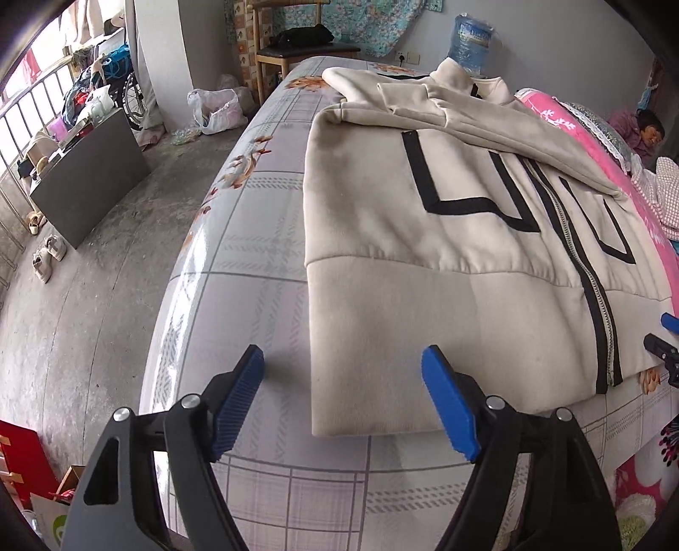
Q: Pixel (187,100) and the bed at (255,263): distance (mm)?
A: 1438 millimeters
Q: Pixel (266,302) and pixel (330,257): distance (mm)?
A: 43 millimeters
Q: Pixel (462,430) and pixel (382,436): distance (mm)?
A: 53 millimeters
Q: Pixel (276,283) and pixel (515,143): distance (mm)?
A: 319 millimeters
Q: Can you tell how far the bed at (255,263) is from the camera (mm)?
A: 151 millimeters
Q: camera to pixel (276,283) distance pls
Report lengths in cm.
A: 14.5 centimeters
